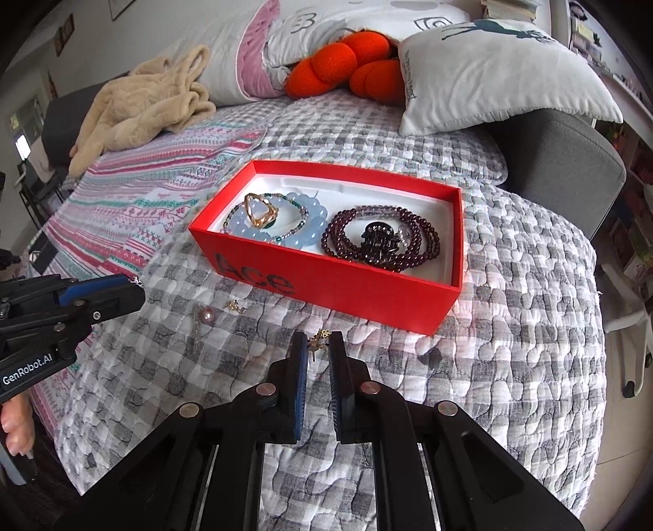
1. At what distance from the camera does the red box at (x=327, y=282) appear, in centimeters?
14.9 cm.
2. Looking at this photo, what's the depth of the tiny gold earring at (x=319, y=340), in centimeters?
16.5 cm.
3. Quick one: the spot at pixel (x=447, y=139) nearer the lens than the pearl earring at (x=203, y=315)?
No.
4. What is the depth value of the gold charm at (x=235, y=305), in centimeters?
18.7 cm.
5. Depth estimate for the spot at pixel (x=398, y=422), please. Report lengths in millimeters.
60 mm.
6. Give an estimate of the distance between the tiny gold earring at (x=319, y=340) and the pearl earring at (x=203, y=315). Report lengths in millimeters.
92 mm.
